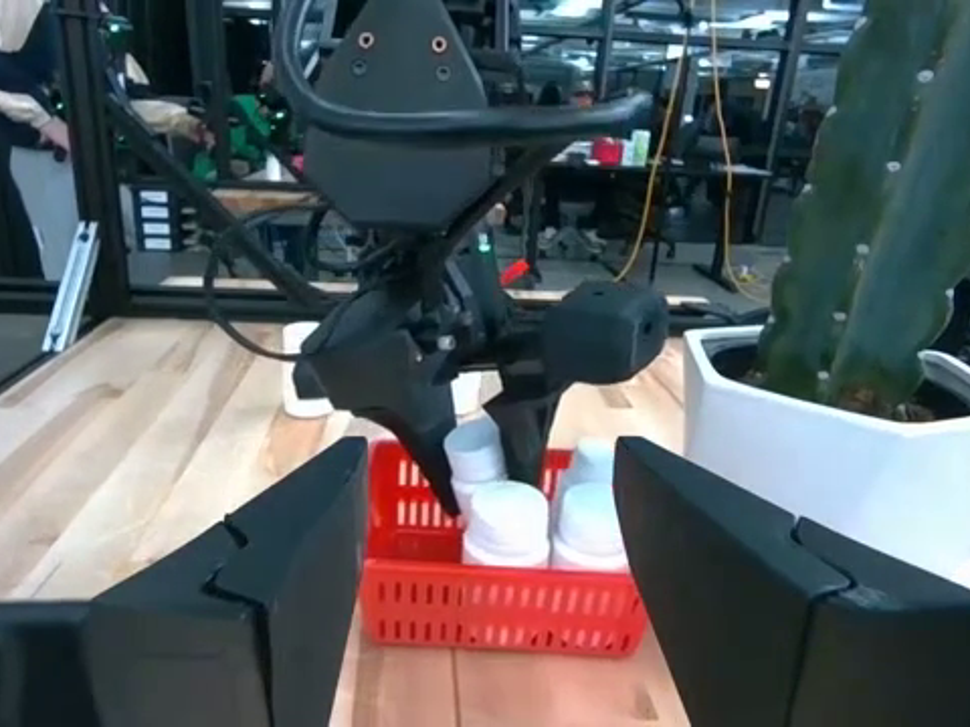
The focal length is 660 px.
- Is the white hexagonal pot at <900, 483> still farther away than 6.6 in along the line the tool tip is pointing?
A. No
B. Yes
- A.
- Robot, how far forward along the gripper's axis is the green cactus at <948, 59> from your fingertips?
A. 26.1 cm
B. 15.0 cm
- B.
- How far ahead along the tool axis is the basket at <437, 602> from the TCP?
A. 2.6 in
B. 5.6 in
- B.
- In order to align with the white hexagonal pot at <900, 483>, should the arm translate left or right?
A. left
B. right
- B.
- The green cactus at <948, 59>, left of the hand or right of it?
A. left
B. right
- B.
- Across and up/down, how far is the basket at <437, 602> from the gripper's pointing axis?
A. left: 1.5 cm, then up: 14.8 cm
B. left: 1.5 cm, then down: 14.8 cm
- B.
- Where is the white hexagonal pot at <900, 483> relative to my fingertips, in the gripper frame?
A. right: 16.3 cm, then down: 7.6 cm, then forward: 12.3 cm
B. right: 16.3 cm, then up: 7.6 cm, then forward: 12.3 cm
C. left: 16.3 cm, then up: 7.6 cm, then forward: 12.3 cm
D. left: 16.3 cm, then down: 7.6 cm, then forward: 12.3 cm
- A.
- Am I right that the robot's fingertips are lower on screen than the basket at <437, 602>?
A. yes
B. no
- B.
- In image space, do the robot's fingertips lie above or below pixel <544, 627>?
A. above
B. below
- A.
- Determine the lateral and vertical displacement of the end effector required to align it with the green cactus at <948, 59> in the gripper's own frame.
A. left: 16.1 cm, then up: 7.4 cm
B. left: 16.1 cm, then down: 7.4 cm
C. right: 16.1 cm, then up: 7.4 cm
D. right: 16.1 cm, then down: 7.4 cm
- C.
